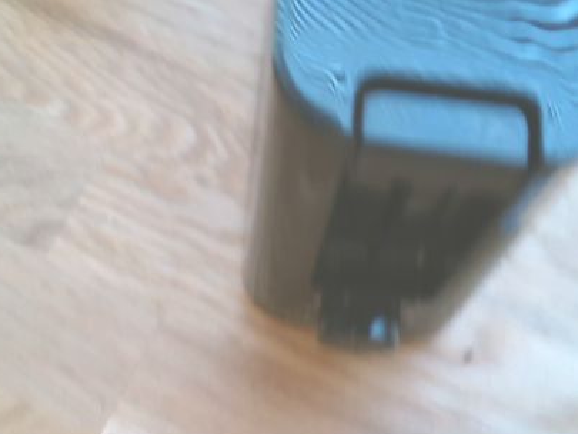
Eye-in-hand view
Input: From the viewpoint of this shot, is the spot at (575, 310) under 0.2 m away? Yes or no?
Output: no
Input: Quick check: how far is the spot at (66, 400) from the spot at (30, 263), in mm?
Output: 54 mm
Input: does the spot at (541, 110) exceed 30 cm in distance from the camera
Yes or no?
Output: no
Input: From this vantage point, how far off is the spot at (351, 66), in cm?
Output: 18.8 cm
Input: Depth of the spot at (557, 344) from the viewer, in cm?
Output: 33.8 cm
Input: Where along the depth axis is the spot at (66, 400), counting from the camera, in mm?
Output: 314 mm
